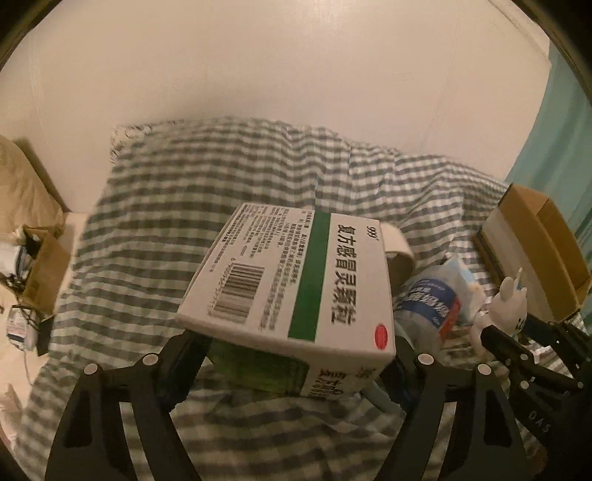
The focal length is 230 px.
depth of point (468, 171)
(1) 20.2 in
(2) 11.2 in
2

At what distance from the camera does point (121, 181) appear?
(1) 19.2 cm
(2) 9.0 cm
1

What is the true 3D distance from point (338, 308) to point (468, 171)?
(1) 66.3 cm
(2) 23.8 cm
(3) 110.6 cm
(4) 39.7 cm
4

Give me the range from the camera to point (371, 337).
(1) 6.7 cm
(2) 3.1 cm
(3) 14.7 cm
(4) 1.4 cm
1

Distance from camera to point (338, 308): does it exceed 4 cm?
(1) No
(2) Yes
2

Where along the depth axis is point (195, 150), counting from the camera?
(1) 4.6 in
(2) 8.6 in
2

